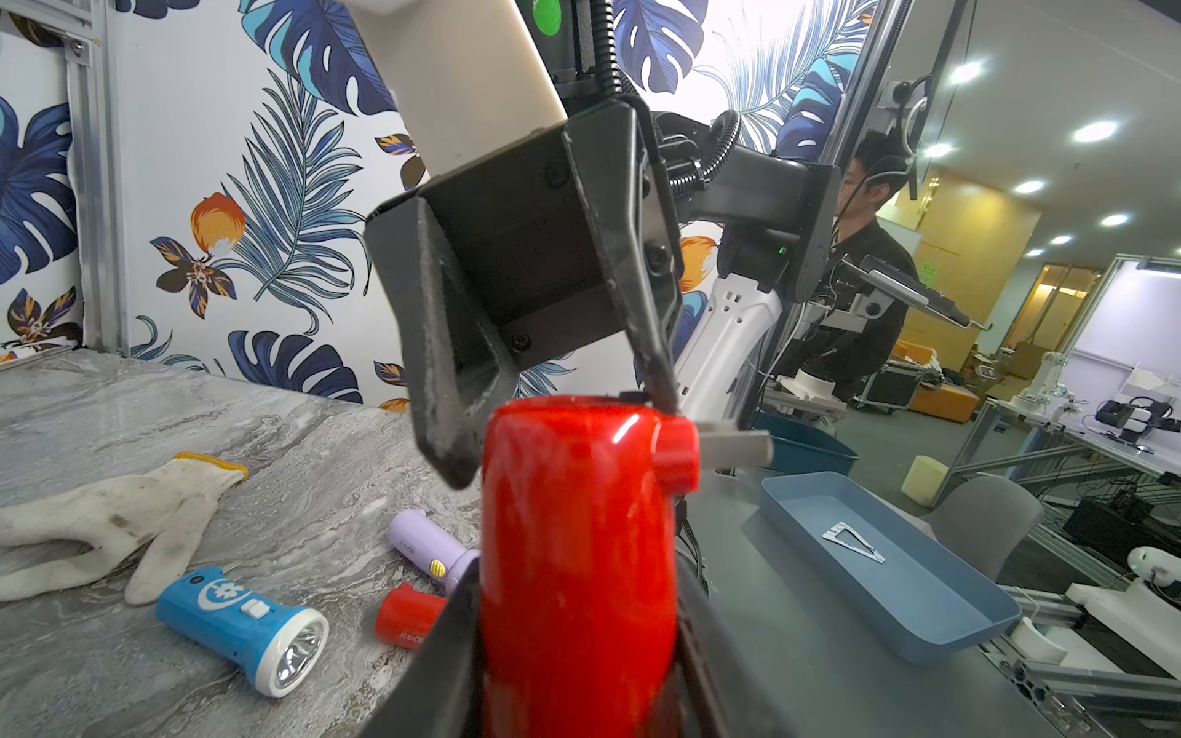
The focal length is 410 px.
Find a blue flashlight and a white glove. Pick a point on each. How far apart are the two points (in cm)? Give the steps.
Blue flashlight: pixel (268, 636), depth ≈ 27.3 cm
White glove: pixel (125, 511), depth ≈ 34.2 cm
Offset across the image ≈ 18.0 cm
Depth offset = 34.2 - 27.3 = 6.9 cm
Distance = √(offset across the image² + depth offset²) = √(18.0² + 6.9²) = 19.3 cm
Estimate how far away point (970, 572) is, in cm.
53.8
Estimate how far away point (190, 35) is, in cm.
55.1
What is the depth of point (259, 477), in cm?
45.1
